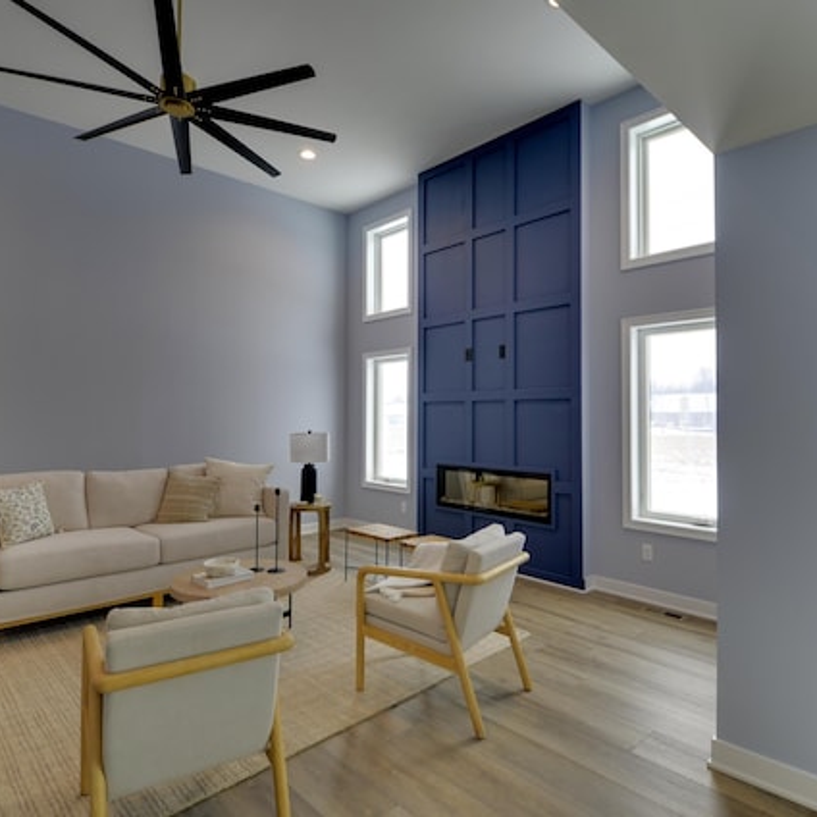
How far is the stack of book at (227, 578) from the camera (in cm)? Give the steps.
Edges: (196, 581), (254, 574)
Actual size ≈ 33.8 cm
Size in the image = √((254 − 196)² + (581 − 574)²) = 58 px
Focal length ≈ 550 px
Distance from the camera = focal length × actual size ÷ size in the image = 550 × 33.8 ÷ 58 = 320.5 cm
